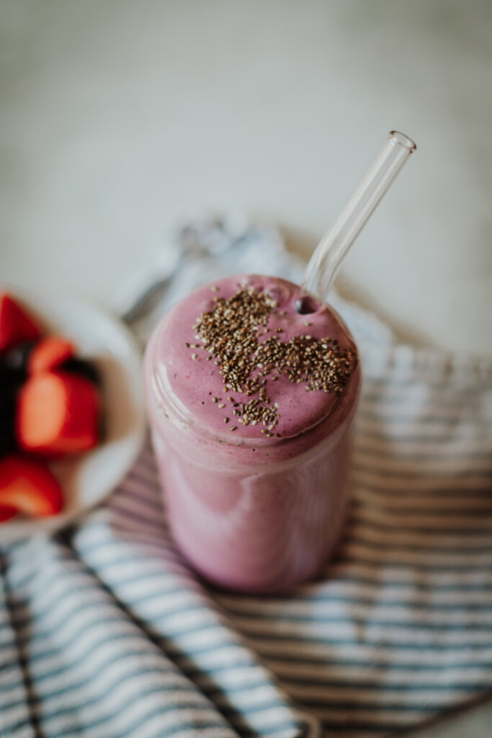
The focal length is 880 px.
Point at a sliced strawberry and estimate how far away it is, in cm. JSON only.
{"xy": [57, 414], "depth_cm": 36.7}
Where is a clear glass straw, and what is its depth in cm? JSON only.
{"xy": [354, 219], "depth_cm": 28.1}
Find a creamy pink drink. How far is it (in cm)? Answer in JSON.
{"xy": [253, 430], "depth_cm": 27.3}
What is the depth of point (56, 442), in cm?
36.9
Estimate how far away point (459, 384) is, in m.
0.39
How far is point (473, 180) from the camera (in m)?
0.48
